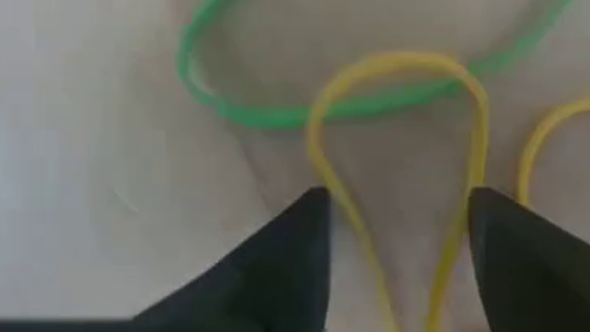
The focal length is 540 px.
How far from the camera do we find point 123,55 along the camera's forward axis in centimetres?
9.8

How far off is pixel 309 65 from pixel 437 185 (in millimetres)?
33

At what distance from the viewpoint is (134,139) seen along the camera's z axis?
103mm

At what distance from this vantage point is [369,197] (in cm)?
10.3

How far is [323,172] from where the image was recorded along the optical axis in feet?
0.333

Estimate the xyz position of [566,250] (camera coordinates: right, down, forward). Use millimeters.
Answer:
(42, 13, 80)

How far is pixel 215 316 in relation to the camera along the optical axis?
0.206ft

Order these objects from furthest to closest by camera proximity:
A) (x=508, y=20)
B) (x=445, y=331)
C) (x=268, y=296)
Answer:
(x=445, y=331), (x=508, y=20), (x=268, y=296)

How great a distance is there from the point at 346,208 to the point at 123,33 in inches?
2.03

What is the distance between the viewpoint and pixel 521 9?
89 mm

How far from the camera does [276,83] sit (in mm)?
97

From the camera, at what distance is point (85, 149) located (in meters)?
0.105

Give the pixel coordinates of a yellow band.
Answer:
[402,197]

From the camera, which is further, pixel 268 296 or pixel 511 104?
pixel 511 104

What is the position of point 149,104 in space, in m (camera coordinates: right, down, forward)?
(-0.026, -0.011, 0.101)

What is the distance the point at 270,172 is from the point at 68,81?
0.131ft

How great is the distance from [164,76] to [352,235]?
0.152 feet
